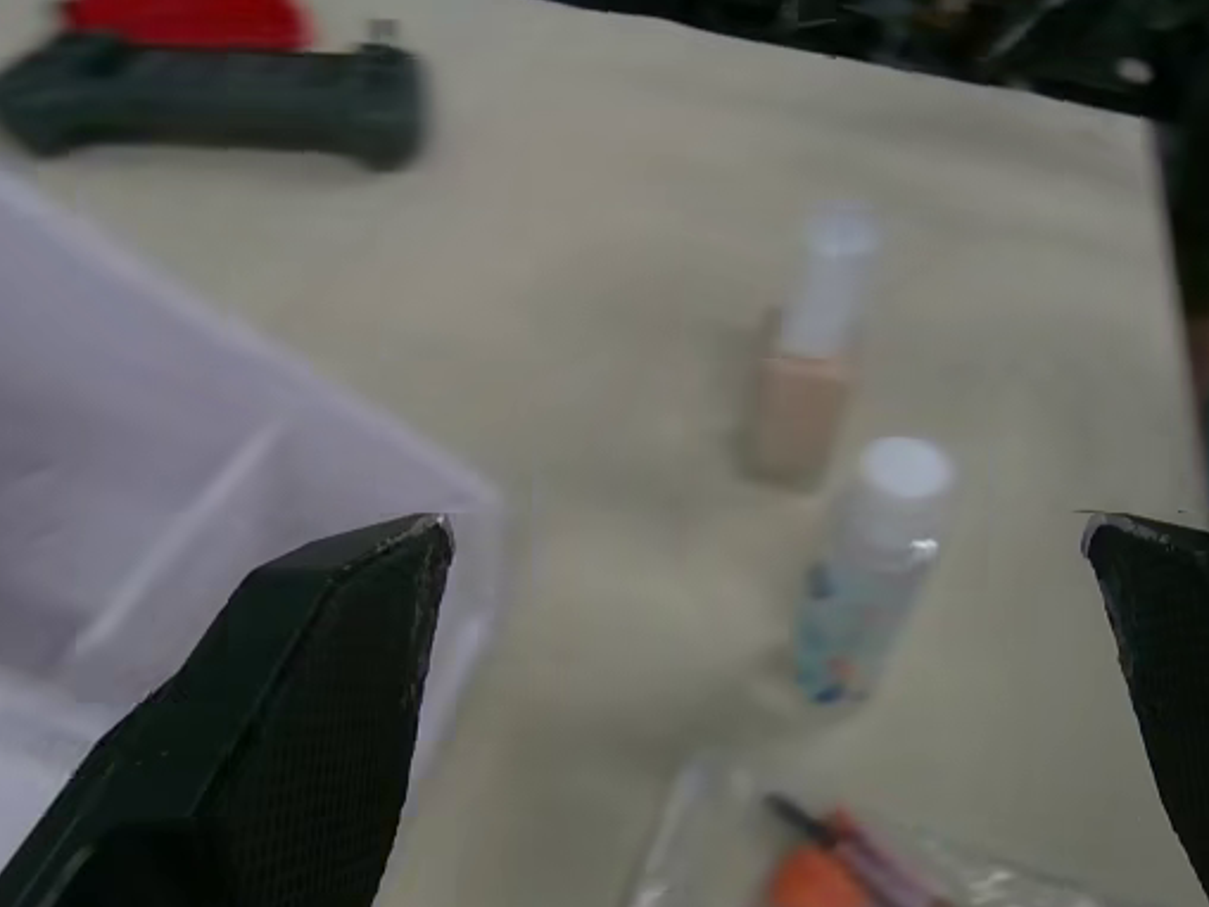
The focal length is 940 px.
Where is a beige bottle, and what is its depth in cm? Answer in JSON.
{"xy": [808, 333], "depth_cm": 32.1}
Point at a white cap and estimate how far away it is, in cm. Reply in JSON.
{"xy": [903, 485], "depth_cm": 23.7}
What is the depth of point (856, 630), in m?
0.266
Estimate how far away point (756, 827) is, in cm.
27.2
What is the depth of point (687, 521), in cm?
34.9
